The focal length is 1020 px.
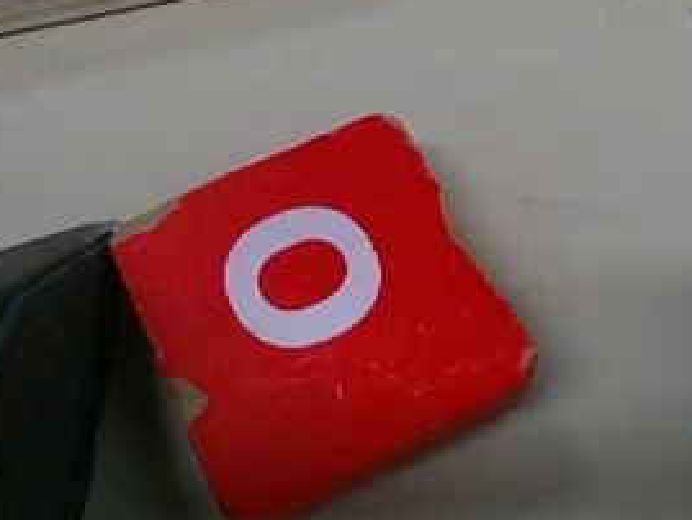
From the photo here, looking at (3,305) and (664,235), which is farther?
(664,235)

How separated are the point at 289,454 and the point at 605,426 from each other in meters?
0.03

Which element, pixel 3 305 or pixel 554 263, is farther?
pixel 554 263

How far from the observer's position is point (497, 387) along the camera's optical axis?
3.45 inches

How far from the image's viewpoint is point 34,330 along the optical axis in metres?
0.08

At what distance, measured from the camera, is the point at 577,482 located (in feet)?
0.30

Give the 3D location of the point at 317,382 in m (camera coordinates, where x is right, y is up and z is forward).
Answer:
(-0.002, -0.010, 0.087)

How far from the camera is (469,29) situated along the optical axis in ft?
0.36

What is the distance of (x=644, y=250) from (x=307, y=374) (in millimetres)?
36

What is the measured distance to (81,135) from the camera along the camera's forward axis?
106 millimetres

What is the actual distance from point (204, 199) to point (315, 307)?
1.5 cm

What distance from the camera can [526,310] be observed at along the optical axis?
0.10 metres

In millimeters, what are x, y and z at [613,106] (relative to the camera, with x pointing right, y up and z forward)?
(28, 16, 105)

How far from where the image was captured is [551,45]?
0.353ft

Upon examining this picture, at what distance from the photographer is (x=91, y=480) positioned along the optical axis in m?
0.09

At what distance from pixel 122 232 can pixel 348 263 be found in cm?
2.1

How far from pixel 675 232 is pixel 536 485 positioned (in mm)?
28

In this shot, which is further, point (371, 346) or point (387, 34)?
point (387, 34)

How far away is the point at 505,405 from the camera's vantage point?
0.09 meters

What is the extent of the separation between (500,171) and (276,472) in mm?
38

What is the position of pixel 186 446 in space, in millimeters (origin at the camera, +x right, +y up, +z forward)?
(-14, -17, 95)
